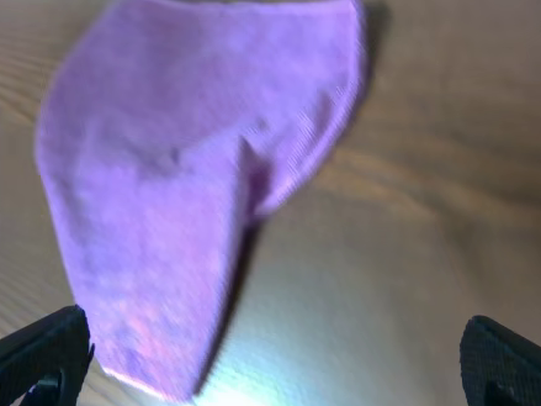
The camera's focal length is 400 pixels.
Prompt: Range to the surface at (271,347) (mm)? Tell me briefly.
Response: Estimated at 250mm.

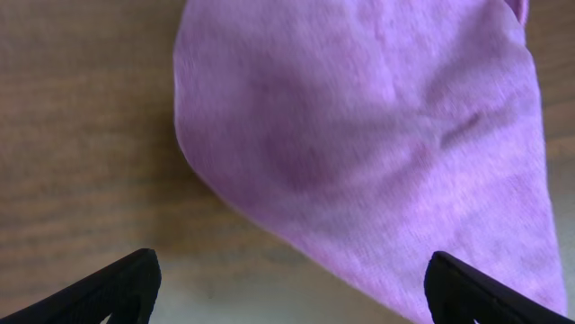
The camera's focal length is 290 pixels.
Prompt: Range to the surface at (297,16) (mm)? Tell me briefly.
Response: Estimated at 186mm.

